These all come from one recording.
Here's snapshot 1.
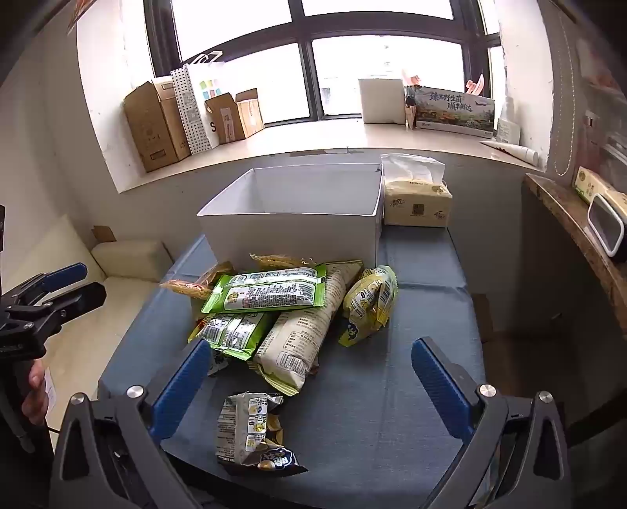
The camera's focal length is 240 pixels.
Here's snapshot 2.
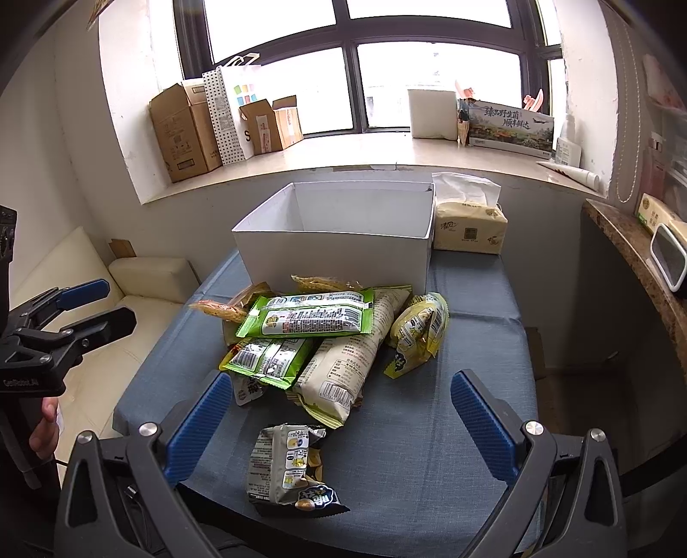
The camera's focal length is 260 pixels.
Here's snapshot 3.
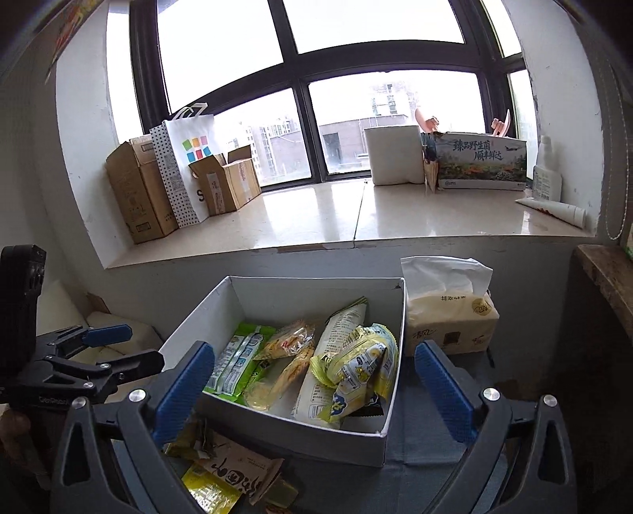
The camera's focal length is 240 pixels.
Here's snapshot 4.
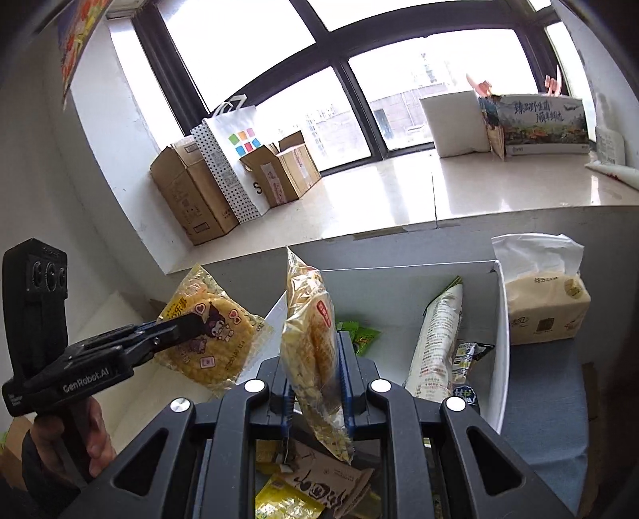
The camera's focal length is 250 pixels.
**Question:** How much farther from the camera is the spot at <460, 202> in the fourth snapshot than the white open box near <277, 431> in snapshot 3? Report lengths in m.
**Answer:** 0.142

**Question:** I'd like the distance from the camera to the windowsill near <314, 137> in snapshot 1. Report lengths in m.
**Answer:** 0.635

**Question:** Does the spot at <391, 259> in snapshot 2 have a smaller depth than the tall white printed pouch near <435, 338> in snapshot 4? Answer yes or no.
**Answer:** no

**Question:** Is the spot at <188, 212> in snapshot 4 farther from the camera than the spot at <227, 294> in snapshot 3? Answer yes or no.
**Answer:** yes

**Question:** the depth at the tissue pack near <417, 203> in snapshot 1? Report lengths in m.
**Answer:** 0.412

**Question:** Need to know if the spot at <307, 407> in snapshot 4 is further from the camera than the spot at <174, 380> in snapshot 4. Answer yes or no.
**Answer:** no

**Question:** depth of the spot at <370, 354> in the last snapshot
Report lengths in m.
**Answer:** 0.345

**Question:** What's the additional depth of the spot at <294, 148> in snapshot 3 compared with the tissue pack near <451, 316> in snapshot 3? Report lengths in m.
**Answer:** 0.598

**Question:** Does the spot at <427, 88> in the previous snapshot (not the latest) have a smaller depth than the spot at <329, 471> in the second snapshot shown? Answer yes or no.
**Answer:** no

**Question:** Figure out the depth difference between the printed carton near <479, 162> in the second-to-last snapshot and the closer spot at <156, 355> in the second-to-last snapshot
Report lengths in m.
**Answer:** 0.347

